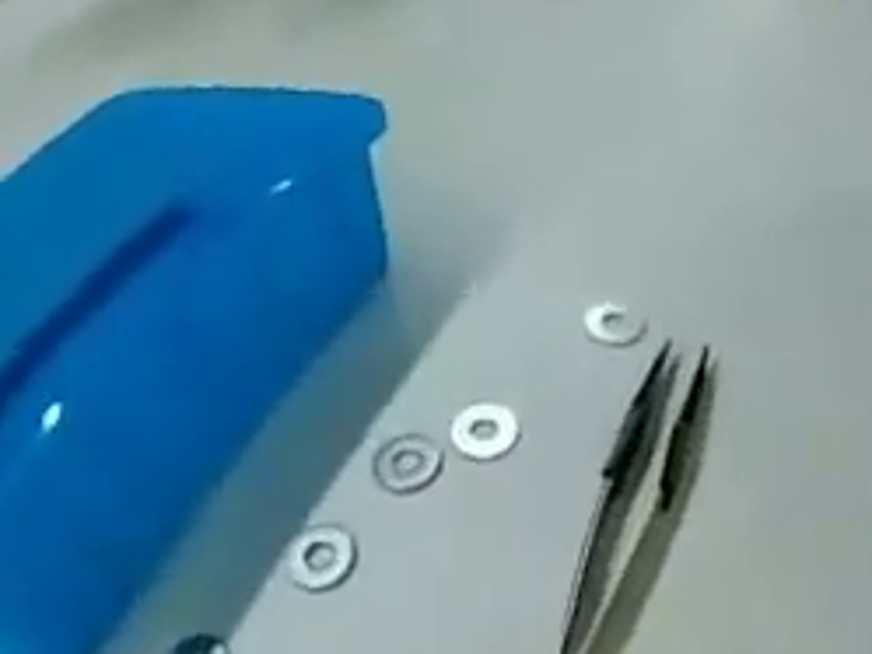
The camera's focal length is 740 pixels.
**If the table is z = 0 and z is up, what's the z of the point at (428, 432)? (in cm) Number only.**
0.0

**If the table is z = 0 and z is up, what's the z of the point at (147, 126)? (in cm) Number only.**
4.0

